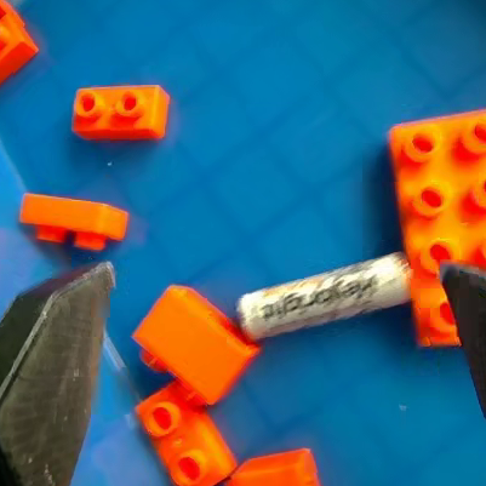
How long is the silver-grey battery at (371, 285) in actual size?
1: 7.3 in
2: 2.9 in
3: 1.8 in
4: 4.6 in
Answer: 3
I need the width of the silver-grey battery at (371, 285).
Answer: 0.5 in
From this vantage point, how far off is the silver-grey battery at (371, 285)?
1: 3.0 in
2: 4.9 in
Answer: 2
